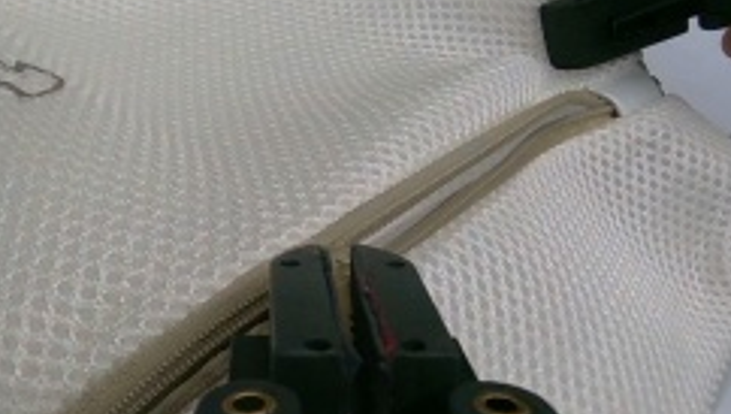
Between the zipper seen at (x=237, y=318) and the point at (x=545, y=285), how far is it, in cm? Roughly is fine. About 10 centimeters
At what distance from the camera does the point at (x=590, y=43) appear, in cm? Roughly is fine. About 24 centimeters
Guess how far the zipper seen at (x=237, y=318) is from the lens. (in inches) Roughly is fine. About 5 inches
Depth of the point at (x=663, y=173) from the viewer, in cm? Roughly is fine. About 23 centimeters
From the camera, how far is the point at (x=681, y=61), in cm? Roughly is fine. About 38 centimeters
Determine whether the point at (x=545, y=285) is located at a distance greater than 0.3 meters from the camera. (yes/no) No
